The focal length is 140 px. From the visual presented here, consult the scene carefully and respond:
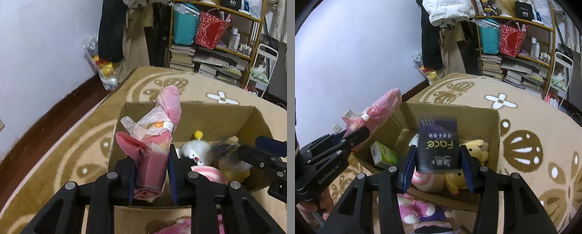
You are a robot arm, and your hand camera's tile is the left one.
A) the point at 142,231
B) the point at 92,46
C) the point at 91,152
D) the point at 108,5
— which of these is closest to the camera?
the point at 142,231

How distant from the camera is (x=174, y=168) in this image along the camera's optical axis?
8.3 centimetres

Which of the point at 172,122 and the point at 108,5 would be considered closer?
the point at 172,122

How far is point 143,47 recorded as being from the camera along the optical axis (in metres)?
0.980

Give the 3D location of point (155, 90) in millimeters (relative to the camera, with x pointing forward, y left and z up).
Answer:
(440, -38, 86)

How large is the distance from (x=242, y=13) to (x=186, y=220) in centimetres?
114.6

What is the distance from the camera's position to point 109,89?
1208 millimetres

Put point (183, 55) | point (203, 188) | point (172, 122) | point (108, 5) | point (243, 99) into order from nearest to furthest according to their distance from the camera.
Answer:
point (203, 188) → point (172, 122) → point (243, 99) → point (108, 5) → point (183, 55)

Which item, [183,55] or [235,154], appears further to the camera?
[183,55]

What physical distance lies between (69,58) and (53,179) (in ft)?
3.042

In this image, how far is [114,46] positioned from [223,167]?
97.6 cm

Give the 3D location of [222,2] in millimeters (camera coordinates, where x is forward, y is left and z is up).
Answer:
(613, -545, 808)

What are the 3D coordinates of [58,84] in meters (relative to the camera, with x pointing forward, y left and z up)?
(0.888, 0.641, 0.238)

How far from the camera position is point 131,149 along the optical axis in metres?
0.097

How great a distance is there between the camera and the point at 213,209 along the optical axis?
4.7cm

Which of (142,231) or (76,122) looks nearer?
(142,231)

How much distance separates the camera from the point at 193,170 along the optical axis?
18.5cm

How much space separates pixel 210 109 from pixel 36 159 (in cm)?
104.3

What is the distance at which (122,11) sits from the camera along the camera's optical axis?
731 millimetres

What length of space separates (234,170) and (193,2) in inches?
41.23

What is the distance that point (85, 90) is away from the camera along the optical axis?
1142 millimetres

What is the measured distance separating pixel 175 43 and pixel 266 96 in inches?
42.38

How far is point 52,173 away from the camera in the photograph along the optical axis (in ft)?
0.775
